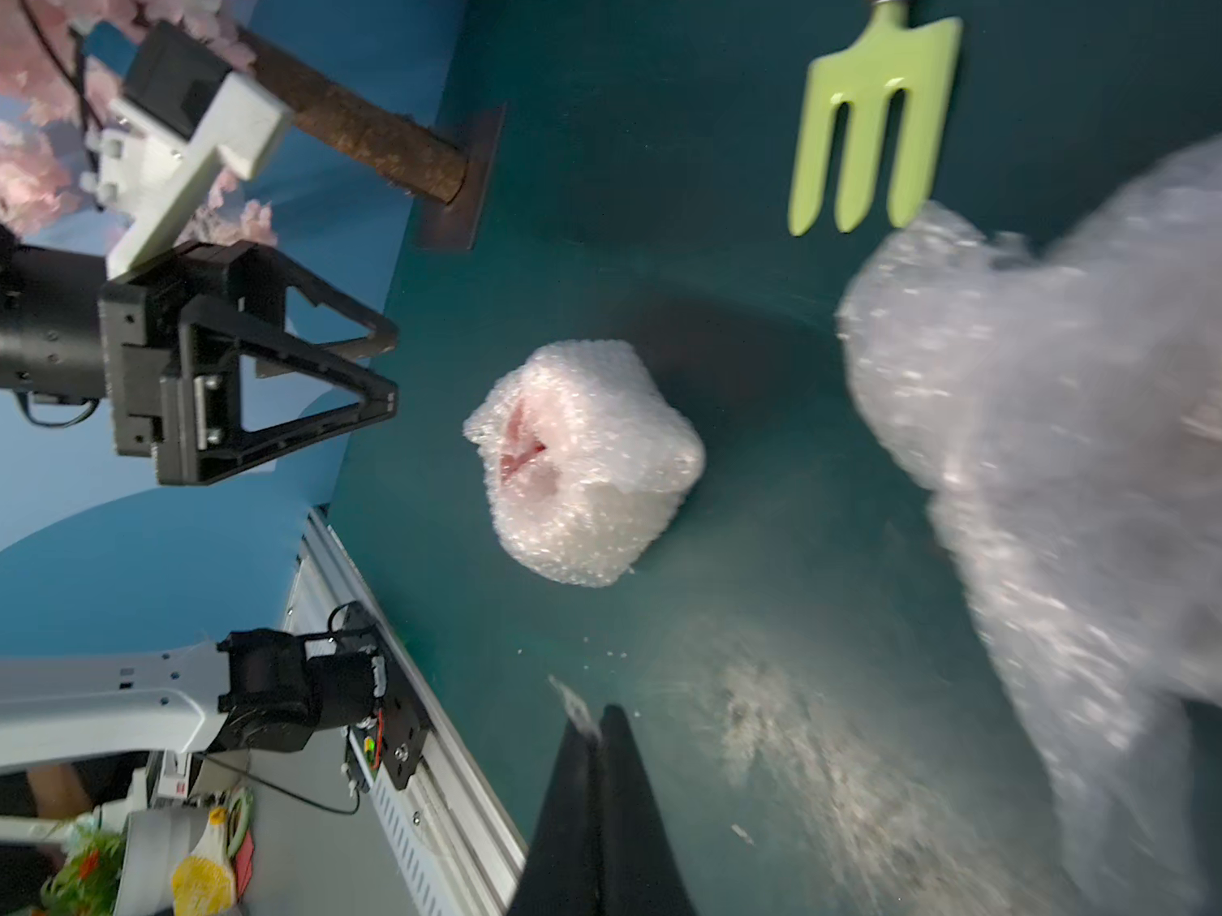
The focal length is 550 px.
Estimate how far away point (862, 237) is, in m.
0.27
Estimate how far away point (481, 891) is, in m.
0.40
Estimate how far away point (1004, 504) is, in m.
0.14
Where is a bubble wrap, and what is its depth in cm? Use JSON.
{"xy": [591, 453], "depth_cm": 24.7}
